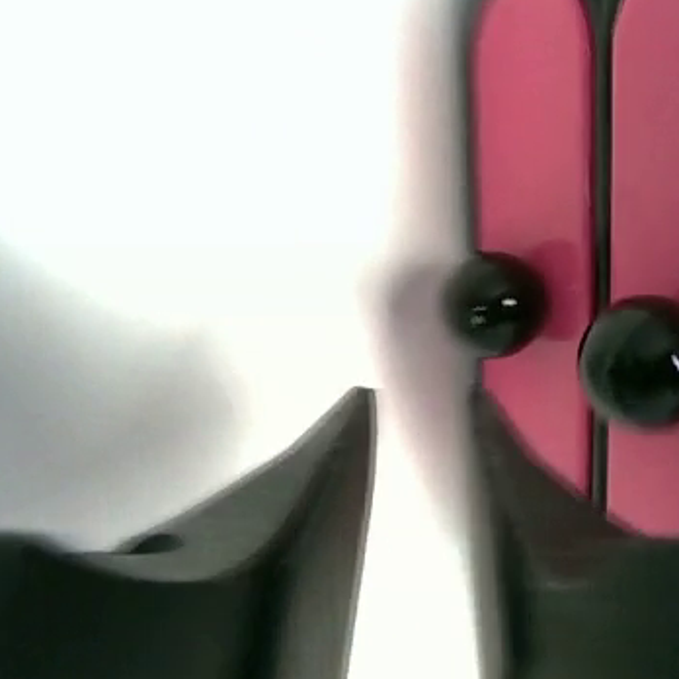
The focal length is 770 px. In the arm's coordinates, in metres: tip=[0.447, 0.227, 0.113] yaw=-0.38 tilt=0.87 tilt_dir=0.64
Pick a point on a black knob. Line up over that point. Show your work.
Black knob: pixel (648, 350)
Going straight down, the gripper lands at: (267, 331)
Error right in the picture ≈ 0.040 m
Error up in the picture ≈ 0.011 m (measured parallel to the ground, though from here the point appears below the landing spot)
Picture right, in the arm's axes = (cos(yaw), sin(yaw)) = (cos(-0.38), sin(-0.38)) = (0.929, -0.371)
Picture up, in the arm's axes = (-sin(yaw), cos(yaw)) = (0.371, 0.929)
Move = error right · picture right + error up · picture up = 0.040 · (0.929, -0.371) + 0.011 · (0.371, 0.929) = (0.041, -0.005) m
Target = tip + move = (0.447, 0.227) + (0.041, -0.005) = (0.488, 0.222) m
Length of the move = √(0.041² + (-0.005)²) = 0.041 m
Lined up before moving (within 0.02 m)? 0.041 ≥ 0.02, so no
